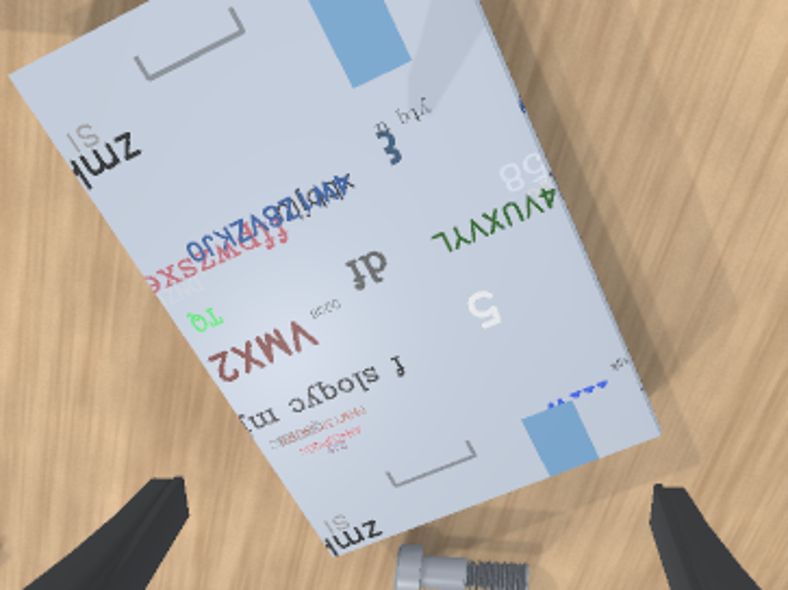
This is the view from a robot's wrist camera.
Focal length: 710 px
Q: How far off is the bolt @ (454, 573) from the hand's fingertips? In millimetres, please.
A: Approx. 153 mm.
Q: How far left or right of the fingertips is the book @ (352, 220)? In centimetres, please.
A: Left: 2.7 cm.
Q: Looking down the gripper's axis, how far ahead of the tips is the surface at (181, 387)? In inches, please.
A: Approx. 4.6 in.
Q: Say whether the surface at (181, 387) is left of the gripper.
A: Yes.
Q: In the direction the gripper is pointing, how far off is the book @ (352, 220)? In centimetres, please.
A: Approx. 9.3 cm.
